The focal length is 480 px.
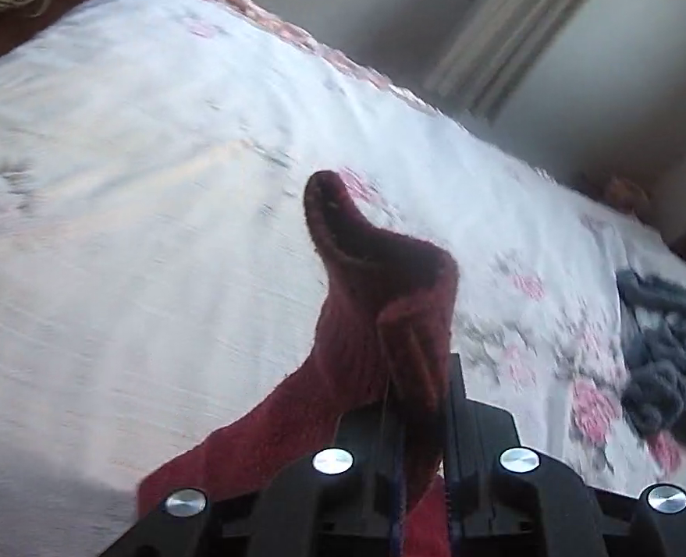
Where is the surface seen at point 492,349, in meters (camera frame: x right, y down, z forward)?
(0.233, 0.115, 0.721)

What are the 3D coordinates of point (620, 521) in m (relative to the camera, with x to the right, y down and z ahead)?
(0.047, 0.045, 0.066)

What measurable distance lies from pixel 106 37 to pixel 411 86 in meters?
1.14

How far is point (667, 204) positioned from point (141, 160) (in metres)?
2.04

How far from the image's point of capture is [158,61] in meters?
0.74

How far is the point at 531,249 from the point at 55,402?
0.94 meters

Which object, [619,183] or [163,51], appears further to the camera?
[619,183]

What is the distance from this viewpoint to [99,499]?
0.32 meters

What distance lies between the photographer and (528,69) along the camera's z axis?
4.854ft

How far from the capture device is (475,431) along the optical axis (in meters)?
0.09

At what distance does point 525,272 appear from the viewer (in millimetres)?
916

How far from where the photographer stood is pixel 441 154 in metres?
1.08

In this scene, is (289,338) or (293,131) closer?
(289,338)

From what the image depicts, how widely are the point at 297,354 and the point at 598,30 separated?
1.62 metres

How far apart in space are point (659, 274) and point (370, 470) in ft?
4.49

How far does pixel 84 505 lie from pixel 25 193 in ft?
1.14

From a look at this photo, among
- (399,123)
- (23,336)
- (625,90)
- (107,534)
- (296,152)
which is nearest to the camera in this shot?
(107,534)

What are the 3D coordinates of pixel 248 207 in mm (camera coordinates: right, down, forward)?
(-135, -98, 661)

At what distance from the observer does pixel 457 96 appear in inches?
62.22

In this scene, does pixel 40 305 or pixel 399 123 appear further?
pixel 399 123

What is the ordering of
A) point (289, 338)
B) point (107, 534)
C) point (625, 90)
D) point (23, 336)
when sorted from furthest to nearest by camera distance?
1. point (625, 90)
2. point (289, 338)
3. point (23, 336)
4. point (107, 534)

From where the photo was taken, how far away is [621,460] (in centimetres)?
65.0

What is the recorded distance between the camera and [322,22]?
1.57 m
